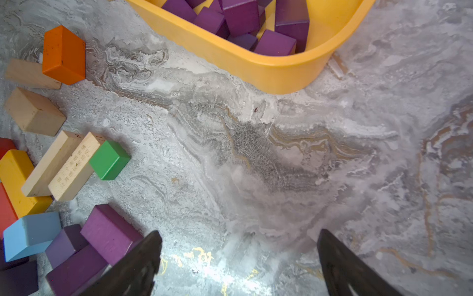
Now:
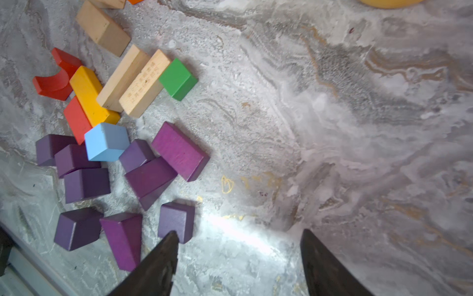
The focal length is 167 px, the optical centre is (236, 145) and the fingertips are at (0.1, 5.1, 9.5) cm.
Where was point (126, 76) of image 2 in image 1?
[55, 161]
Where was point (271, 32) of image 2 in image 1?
[193, 111]
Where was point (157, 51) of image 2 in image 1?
[88, 133]
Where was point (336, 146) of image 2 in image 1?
[254, 215]
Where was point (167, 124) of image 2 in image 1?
[97, 208]
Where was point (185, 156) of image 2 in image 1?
[115, 242]
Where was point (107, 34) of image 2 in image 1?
[35, 120]
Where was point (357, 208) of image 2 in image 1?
[277, 275]
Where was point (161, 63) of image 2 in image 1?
[91, 146]
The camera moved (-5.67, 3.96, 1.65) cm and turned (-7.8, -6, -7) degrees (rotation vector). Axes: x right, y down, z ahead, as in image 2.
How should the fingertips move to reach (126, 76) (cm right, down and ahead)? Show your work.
In image 1: (55, 161)
Lens distortion: small, but non-square pixels can throw off triangulation
Depth ≈ 18.7 cm
Right of the camera ≈ -12.4 cm
Down from the camera ≈ -7.2 cm
From the fingertips = (right, down, depth) − fingertips = (-12.4, -7.2, 18.7) − (0.1, 5.1, 9.5) = (-12.5, -12.3, 9.2) cm
Would closing now pinch that exact spot? no
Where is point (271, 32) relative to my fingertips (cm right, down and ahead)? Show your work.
In image 1: (193, 111)
Lens distortion: small
With the camera's turn undone = (193, 111) rotated by (7.8, 6, 7) degrees = (216, 83)
Parallax in x = 216 − 271 = -55 px
Pixels from centre = 216 − 236 = -20 px
Depth = (focal length × move right − pixels from centre × move ahead) / parallax = (167 × (-5.67) − (-20) × 1.65) / (-55) = (-946.89 − (-33)) / (-55) = -913.89 / (-55) = 16.6 cm
Right of the camera ≈ 3.5 cm
Down from the camera ≈ -10.4 cm
From the fingertips = (right, down, depth) − fingertips = (3.5, -10.4, 16.6) − (0.1, 5.1, 9.5) = (3.4, -15.5, 7.1) cm
Would closing now pinch that exact spot? no
